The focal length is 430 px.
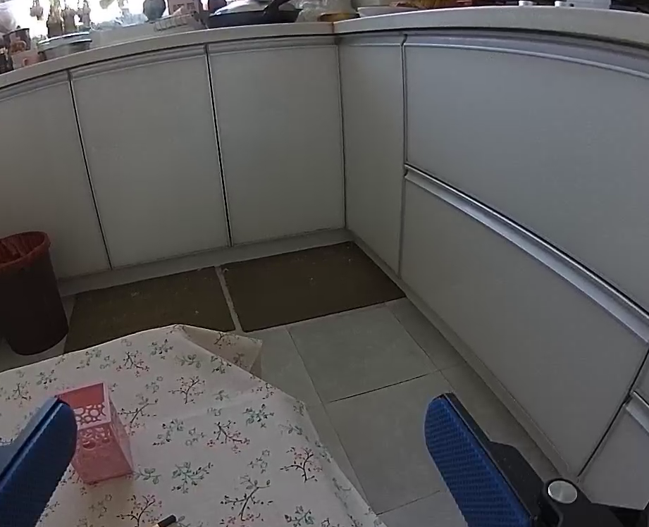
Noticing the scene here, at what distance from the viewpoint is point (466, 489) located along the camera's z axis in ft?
0.298

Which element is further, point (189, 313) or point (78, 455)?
point (189, 313)

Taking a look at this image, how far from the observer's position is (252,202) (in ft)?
4.506

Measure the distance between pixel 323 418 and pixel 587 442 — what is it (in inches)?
21.18

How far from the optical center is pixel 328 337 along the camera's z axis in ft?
3.688

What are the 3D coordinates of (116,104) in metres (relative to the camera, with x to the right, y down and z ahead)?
(-0.576, -0.465, 1.083)

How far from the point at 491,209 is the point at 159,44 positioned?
0.954 metres

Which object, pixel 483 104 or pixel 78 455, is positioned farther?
pixel 483 104

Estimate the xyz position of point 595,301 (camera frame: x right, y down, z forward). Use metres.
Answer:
(0.413, 0.051, 0.562)

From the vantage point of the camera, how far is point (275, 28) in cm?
113.8

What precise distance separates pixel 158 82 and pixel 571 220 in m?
1.085

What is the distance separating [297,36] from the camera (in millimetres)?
1185

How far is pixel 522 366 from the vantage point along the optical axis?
76.2 cm

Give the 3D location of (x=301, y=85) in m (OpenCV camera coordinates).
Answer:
(-0.055, -0.544, 1.256)

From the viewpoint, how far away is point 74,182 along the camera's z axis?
113.2 cm

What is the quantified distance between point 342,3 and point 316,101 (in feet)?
1.985

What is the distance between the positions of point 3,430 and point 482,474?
26.48 inches

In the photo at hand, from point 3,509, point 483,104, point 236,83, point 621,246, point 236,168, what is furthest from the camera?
point 236,168

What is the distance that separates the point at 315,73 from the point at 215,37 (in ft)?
1.056

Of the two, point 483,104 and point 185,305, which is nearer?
point 483,104

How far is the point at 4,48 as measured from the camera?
1206 mm

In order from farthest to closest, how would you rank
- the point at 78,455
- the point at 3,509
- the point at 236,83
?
the point at 236,83, the point at 78,455, the point at 3,509

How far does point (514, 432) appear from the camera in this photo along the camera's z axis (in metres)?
0.816
